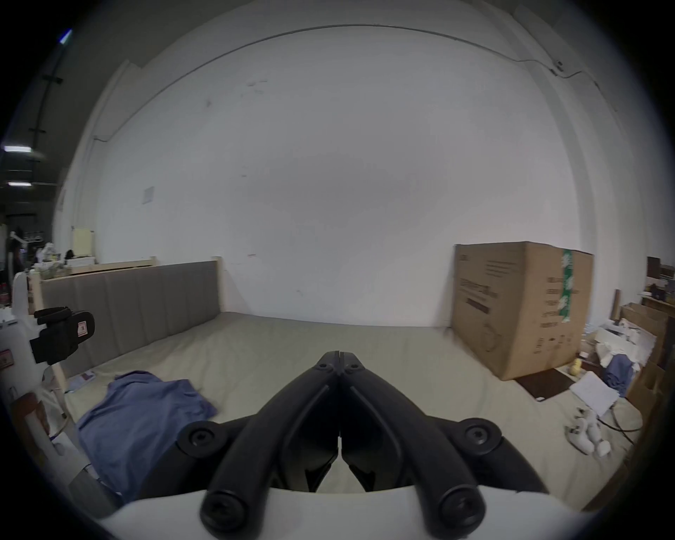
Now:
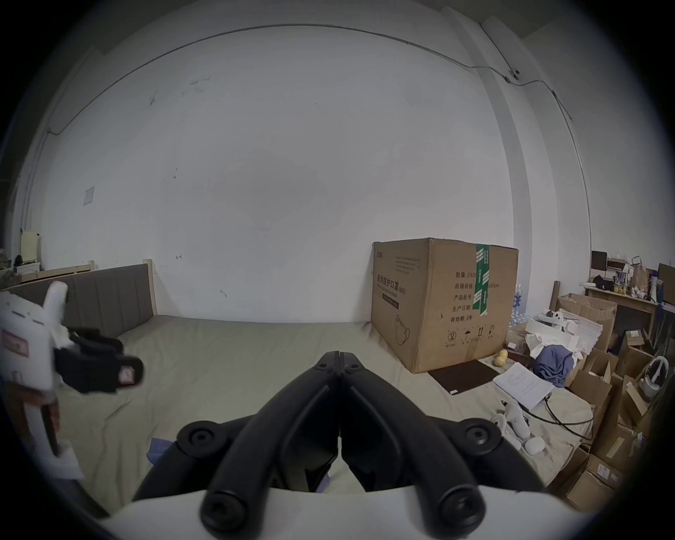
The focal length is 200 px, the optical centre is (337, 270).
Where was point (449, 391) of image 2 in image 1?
[536, 398]
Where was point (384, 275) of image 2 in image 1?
[470, 278]
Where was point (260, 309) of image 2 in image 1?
[339, 310]
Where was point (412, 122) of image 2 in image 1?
[482, 120]
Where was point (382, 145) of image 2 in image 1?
[457, 144]
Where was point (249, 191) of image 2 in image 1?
[328, 189]
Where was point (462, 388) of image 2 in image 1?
[547, 395]
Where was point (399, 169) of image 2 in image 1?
[476, 169]
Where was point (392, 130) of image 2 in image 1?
[465, 128]
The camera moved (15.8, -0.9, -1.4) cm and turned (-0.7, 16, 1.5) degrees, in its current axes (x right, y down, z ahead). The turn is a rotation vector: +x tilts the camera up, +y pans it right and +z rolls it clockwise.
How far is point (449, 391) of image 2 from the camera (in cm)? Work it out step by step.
Match in image 1: (536, 398)
Lens distortion: too large to triangulate
Depth by eye ~ 50.7 cm
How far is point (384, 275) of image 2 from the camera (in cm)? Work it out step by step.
Match in image 1: (470, 278)
Lens distortion: too large to triangulate
Depth by eye ~ 102.3 cm
